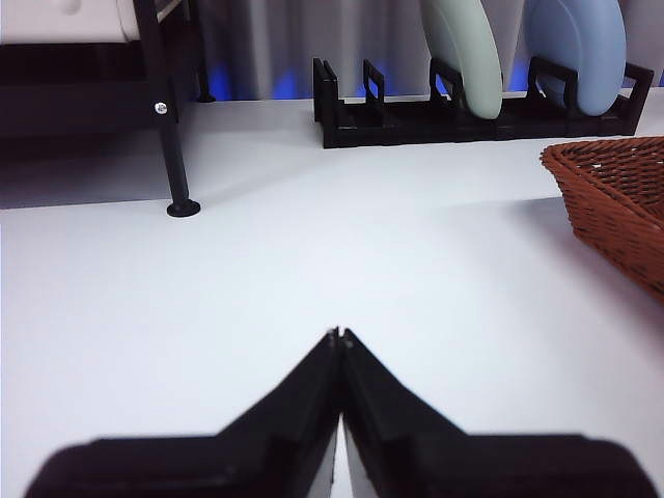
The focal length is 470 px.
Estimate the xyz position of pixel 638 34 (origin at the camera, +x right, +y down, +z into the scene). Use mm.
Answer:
(505, -365, 797)

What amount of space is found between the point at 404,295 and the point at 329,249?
7.7cm

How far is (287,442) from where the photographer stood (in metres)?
0.066

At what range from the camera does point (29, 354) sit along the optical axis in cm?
27.1

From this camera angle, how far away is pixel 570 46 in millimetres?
557

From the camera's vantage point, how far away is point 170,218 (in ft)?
1.333

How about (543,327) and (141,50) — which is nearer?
(543,327)

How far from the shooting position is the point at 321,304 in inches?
12.36

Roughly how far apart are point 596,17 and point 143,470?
60.8cm

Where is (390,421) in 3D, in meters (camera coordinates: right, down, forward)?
(0.009, 0.030, 0.082)

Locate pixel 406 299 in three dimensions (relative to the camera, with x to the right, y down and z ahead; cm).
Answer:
(4.5, 3.4, 32.0)

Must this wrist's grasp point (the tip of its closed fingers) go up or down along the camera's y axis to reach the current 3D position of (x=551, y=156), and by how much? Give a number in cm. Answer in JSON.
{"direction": "up", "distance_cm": 10.0}

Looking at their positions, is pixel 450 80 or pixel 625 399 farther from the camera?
pixel 450 80

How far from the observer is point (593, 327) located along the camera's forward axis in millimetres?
299

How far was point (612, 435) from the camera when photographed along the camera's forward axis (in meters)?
0.234

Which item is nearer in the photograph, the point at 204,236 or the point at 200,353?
the point at 200,353

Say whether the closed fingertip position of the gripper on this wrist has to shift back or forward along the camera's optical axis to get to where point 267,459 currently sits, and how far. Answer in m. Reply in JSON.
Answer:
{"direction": "back", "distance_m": 0.079}

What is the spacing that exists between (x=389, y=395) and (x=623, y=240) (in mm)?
293

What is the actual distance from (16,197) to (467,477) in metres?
0.499

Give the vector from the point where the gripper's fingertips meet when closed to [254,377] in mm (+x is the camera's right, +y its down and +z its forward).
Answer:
(-47, 44, 128)

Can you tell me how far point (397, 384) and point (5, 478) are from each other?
211 mm

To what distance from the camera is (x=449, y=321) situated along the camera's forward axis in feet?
0.990

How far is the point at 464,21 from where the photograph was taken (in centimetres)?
49.0

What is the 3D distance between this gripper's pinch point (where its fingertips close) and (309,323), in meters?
0.168

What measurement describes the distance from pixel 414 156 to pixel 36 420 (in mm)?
429

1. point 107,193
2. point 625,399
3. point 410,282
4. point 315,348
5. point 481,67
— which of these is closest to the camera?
point 315,348

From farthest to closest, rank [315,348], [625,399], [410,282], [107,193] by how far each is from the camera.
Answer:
[107,193]
[410,282]
[625,399]
[315,348]
